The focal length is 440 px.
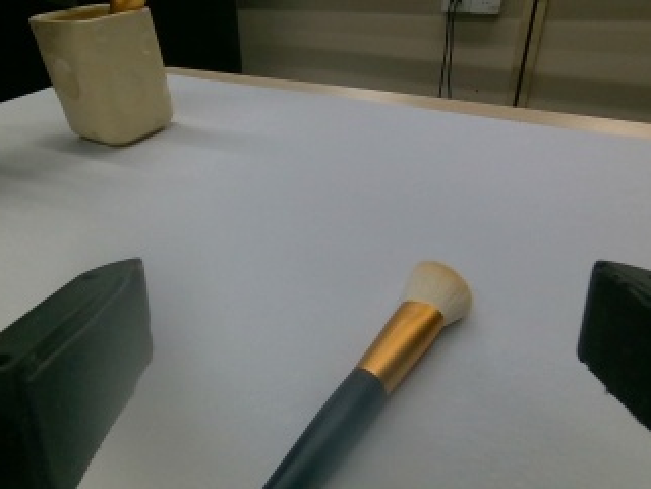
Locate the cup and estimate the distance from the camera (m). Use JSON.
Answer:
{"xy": [102, 72], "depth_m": 0.370}

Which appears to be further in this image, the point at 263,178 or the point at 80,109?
the point at 80,109

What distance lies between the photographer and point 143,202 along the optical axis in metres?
0.323

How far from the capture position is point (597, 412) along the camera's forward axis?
0.172 metres

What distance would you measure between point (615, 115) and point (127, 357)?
1611 millimetres

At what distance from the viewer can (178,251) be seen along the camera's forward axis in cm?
27.3

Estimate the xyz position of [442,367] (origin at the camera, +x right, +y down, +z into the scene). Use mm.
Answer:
(51, 54, 193)

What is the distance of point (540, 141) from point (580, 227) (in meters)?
0.132

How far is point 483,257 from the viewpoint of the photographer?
253 millimetres

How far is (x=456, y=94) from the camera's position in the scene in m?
1.485

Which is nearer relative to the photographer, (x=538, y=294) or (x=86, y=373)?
(x=86, y=373)

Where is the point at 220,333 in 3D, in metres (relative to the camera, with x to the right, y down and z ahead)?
(-0.051, 0.043, 0.216)

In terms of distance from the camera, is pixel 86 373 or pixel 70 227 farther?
pixel 70 227

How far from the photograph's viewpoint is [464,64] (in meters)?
1.422

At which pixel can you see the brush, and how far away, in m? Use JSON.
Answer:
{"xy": [399, 341], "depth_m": 0.187}

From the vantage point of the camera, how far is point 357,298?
0.230m

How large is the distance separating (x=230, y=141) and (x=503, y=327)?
29.6 cm

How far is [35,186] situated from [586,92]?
58.41 inches

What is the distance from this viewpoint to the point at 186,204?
31.8 cm
